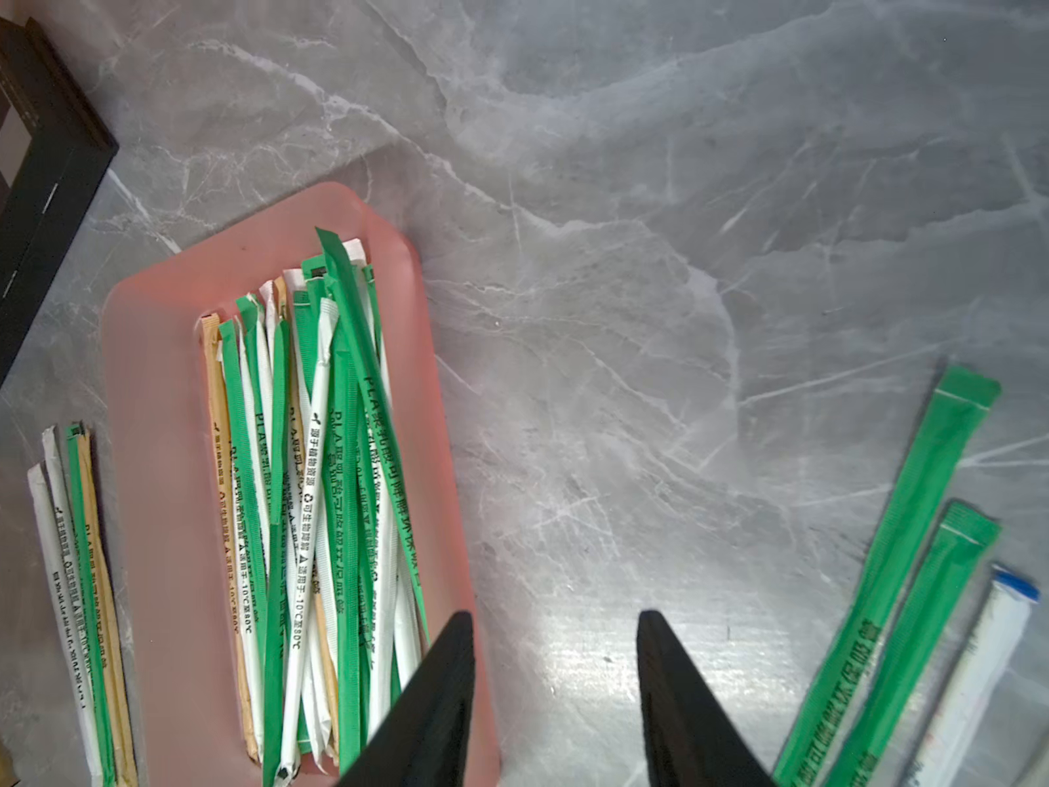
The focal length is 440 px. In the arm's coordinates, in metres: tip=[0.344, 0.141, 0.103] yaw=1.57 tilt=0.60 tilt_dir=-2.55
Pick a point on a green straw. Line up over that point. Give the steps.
Green straw: at (964, 395)
Spot straight below the gripper: (637, 526)
Error right in the image ≈ 0.105 m
Error up in the image ≈ 0.050 m
Image right, in the arm's axes = (cos(yaw), sin(yaw)) = (cos(1.57), sin(1.57)) = (0.001, 1.000)
Image up, in the arm's axes = (-sin(yaw), cos(yaw)) = (-1.000, 0.001)
Move = error right * image right + error up * image up = 0.105 * (0.001, 1.000) + 0.050 * (-1.000, 0.001) = (-0.050, 0.105) m
Target = tip + move = (0.344, 0.141) + (-0.050, 0.105) = (0.294, 0.246) m
Distance to move = sqrt((-0.050)^2 + 0.105^2) = 0.116 m
Lined up before the move (within 0.02 m)? 0.116 >= 0.02, so no
